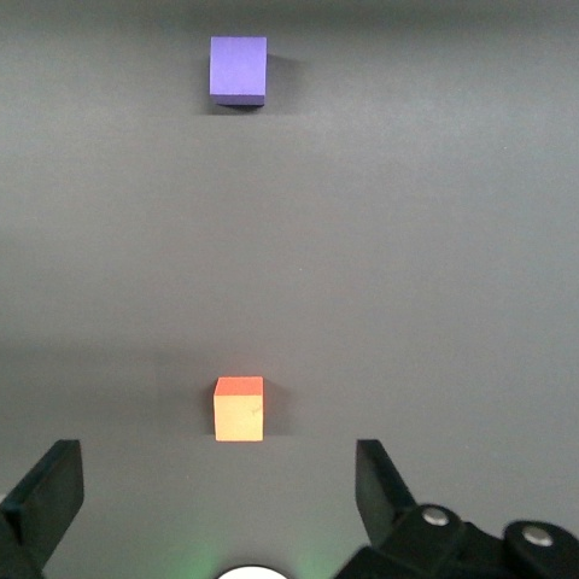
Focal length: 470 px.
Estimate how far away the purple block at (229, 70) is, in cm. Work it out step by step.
Real size ~ 6.2 cm
Opposite edges: (210, 70), (265, 71)
Size in the image = sqrt((265 - 210)**2 + (71 - 70)**2) = 55 px
Depth = focal length * real size / size in the image = 470 * 6.2 / 55 = 53.0 cm
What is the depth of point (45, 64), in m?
0.577
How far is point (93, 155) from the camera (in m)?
0.595
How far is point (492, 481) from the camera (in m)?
0.651
